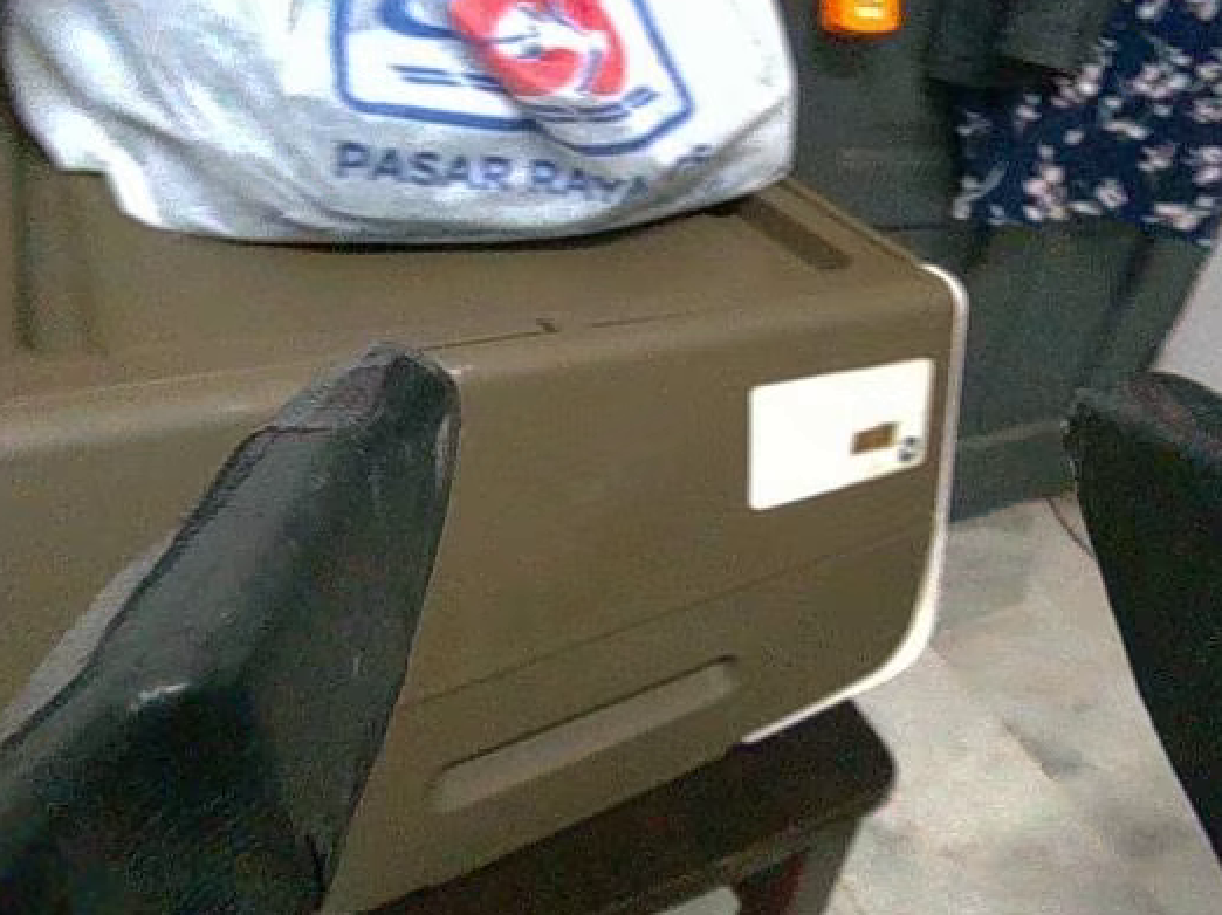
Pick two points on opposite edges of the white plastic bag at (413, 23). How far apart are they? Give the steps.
Actual size ≈ 35.4 cm
Edges: (8, 23), (778, 23)
Size in the image = 778 - 8 = 770 px
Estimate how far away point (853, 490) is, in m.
0.42
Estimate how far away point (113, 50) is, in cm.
38.4
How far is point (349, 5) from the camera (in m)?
0.36
